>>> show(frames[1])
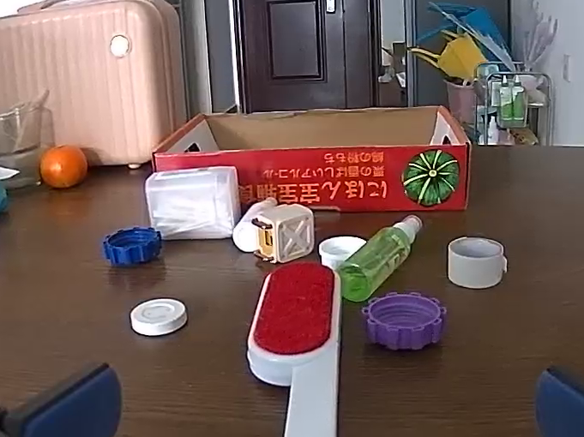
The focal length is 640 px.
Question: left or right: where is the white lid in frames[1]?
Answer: left

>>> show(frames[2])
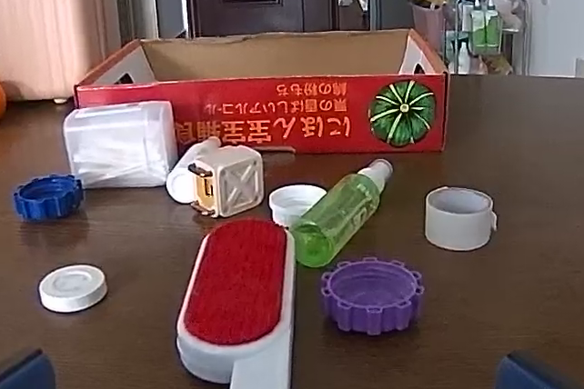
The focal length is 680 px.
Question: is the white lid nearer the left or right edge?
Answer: left

